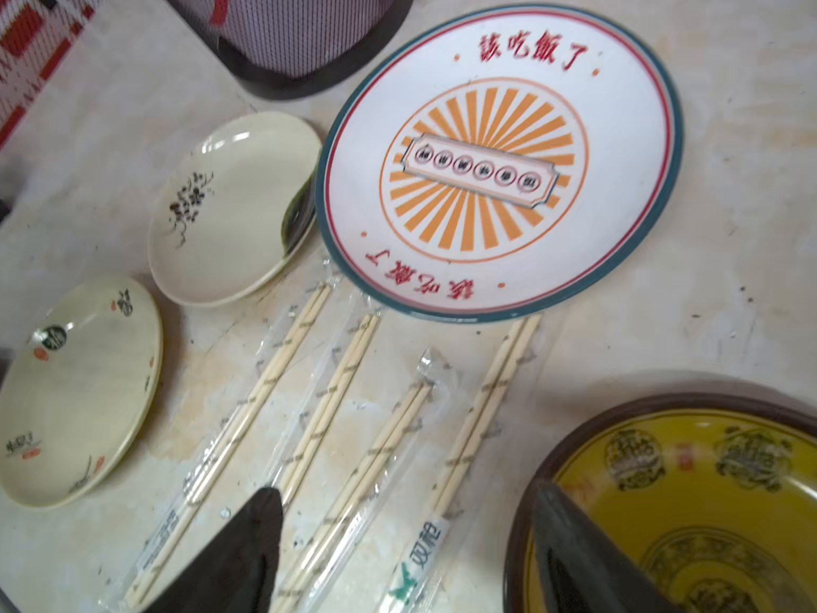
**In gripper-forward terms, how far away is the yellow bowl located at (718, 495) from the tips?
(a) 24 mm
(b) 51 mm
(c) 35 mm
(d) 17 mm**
c

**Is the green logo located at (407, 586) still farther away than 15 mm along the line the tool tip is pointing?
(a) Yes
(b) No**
a

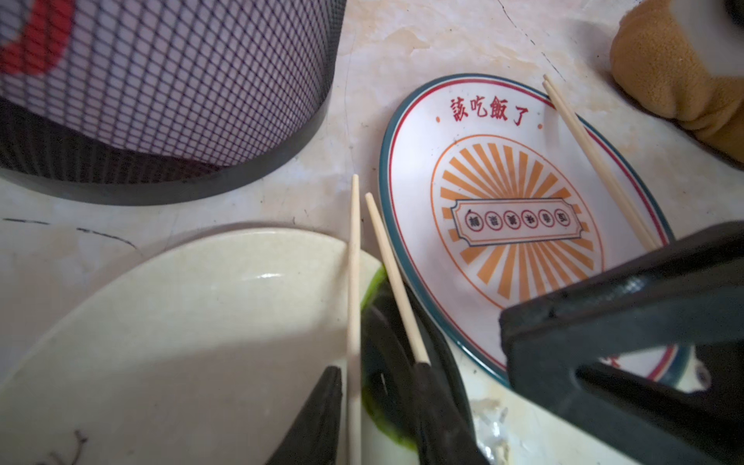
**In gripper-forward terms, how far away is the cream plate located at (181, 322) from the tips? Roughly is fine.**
12 mm.

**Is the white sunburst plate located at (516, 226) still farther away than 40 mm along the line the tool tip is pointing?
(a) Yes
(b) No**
a

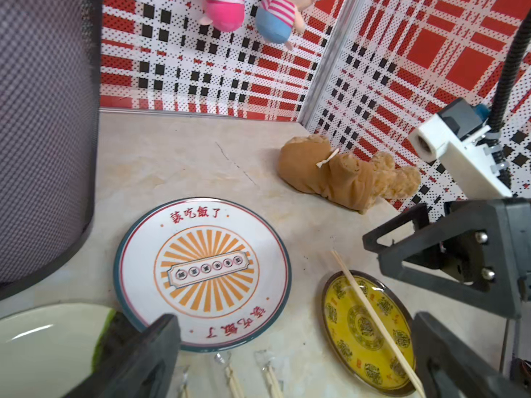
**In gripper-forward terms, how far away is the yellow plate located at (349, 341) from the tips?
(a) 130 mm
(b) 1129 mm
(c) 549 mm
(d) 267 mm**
a

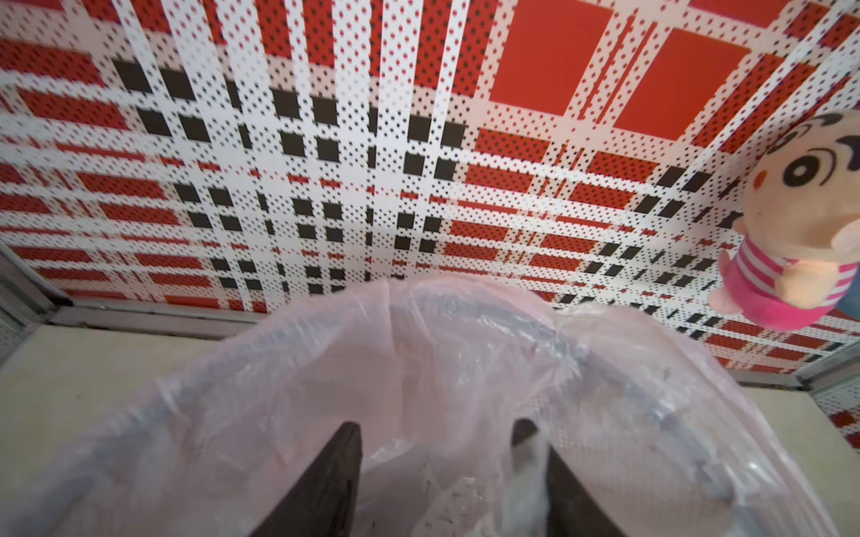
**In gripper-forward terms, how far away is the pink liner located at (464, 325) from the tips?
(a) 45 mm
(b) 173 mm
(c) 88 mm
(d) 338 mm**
a

